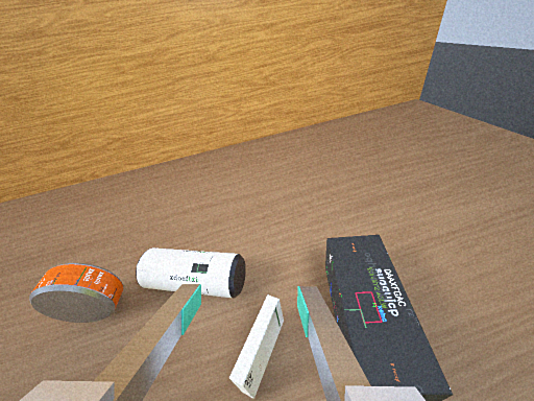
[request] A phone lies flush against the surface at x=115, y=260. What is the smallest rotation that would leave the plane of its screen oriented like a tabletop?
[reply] approx. 0 degrees
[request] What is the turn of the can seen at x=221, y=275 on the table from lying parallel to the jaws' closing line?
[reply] approx. 10 degrees
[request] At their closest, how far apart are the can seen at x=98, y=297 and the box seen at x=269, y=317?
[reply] approx. 6.9 inches
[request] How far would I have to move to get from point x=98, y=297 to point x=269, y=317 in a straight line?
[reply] approx. 7.8 inches
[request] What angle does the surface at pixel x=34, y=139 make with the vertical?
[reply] approx. 0 degrees
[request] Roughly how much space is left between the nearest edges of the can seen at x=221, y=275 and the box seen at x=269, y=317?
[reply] approx. 1.8 inches
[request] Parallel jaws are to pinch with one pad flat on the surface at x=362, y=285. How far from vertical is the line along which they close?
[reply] approx. 0 degrees
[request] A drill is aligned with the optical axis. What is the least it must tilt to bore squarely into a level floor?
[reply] approx. 50 degrees
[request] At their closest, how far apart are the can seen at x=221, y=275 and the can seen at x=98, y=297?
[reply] approx. 0.7 inches
